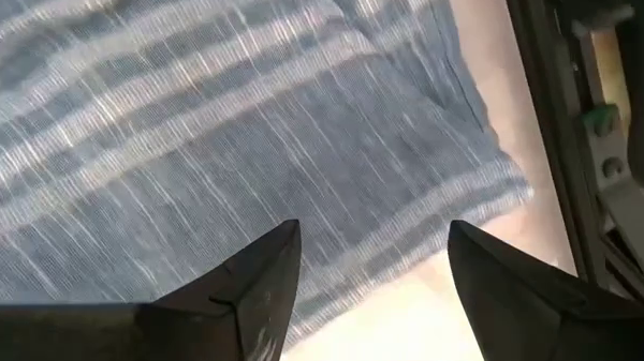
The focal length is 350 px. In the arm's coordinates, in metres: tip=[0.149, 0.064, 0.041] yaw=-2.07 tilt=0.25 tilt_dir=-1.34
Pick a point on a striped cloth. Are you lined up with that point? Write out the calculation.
Striped cloth: at (221, 107)
Where the gripper would land: (350, 203)
Offset right in the image ≈ -0.050 m
Offset up in the image ≈ 0.040 m
Image right, in the arm's axes = (cos(yaw), sin(yaw)) = (cos(-2.07), sin(-2.07)) = (-0.479, -0.878)
Image up, in the arm's axes = (-sin(yaw), cos(yaw)) = (0.878, -0.479)
Move = offset right × image right + offset up × image up = -0.050 × (-0.479, -0.878) + 0.040 × (0.878, -0.479) = (0.059, 0.025) m
New position = tip + move = (0.149, 0.064) + (0.059, 0.025) = (0.208, 0.089) m
Length of the move = √(0.059² + 0.025²) = 0.064 m
Lined up (within 0.02 m)? 0.064 ≥ 0.02, so no
